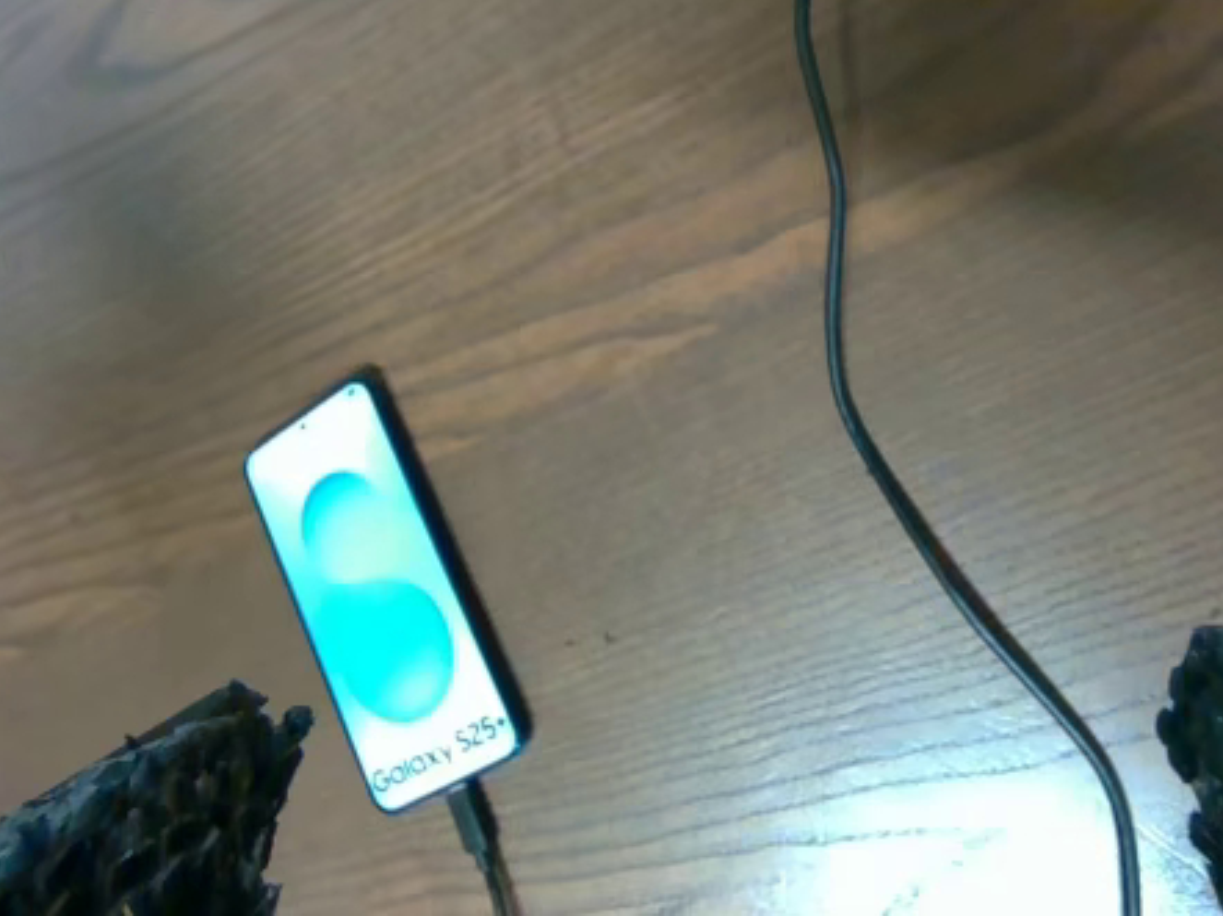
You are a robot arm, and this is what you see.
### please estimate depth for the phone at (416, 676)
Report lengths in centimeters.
34 centimeters.

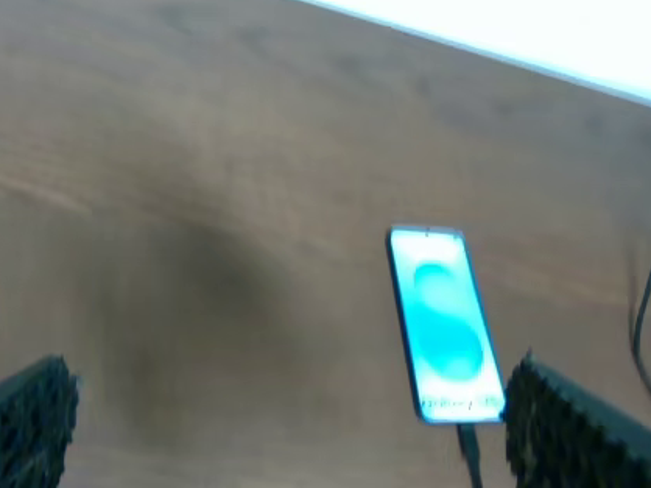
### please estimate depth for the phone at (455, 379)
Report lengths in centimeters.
38 centimeters.

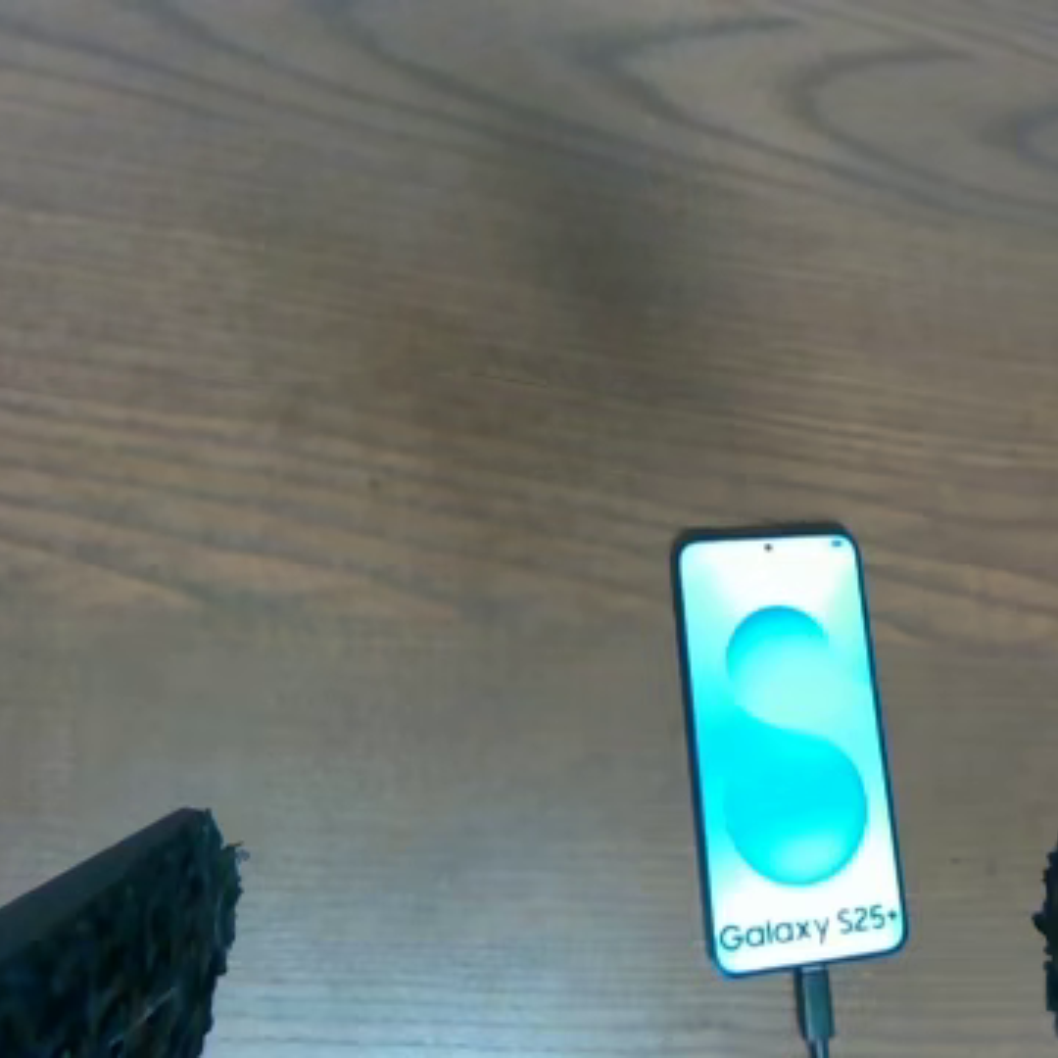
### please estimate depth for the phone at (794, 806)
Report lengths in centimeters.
35 centimeters.

